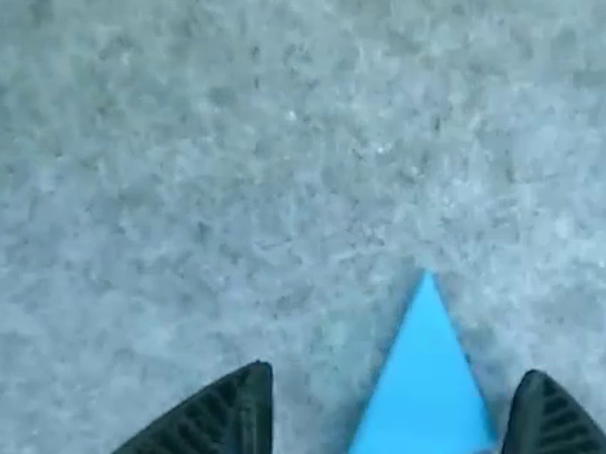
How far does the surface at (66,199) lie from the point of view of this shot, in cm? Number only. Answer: 14
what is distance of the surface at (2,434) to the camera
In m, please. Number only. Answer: 0.15
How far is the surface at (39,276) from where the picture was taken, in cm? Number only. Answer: 14
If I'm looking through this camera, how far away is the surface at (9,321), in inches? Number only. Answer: 6
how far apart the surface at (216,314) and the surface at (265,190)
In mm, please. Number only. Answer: 28
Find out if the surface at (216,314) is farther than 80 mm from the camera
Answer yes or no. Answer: yes
